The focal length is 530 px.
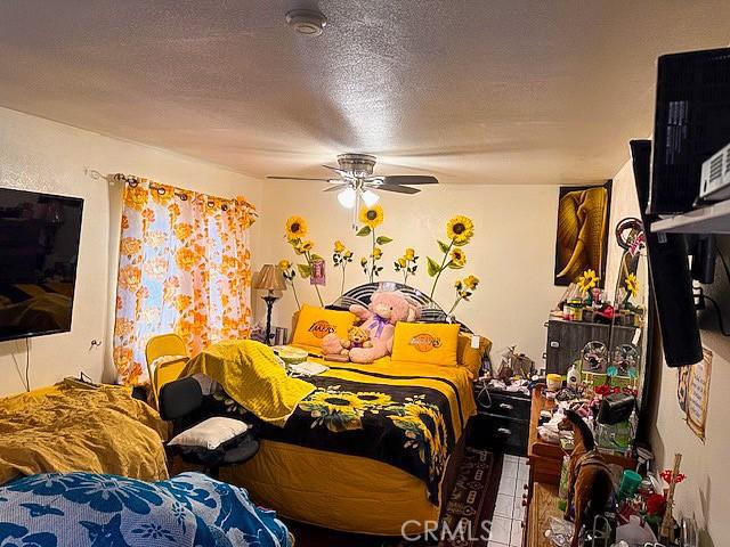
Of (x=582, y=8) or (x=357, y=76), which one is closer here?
(x=582, y=8)

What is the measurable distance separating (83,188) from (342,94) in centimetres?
215

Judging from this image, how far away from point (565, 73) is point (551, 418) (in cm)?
159

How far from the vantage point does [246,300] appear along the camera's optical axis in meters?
5.11

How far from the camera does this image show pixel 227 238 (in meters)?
4.77

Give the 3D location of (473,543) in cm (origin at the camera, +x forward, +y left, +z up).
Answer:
(296, -61, -151)

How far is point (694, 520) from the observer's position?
1453 mm

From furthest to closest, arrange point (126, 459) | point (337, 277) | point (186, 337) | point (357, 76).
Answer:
1. point (337, 277)
2. point (186, 337)
3. point (126, 459)
4. point (357, 76)

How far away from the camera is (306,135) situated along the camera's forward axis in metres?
2.99

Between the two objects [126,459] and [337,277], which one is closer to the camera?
[126,459]

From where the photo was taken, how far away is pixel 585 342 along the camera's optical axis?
11.7 feet

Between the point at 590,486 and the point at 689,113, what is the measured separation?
0.97 meters

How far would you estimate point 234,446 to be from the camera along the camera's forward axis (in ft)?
9.56

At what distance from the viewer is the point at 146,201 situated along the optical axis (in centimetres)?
380

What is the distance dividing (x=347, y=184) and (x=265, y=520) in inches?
111

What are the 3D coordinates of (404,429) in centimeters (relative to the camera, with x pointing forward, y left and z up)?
(292, -22, -86)

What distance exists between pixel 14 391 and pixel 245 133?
200cm

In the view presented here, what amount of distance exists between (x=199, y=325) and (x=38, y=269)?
5.12 feet

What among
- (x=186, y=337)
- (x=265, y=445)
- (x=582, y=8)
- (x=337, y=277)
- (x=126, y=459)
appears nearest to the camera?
(x=582, y=8)

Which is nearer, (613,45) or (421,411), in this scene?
(613,45)

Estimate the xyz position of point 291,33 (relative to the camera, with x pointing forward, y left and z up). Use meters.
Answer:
(1.60, 0.22, 0.73)

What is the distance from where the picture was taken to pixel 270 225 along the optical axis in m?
5.51

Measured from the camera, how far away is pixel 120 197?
12.3 ft
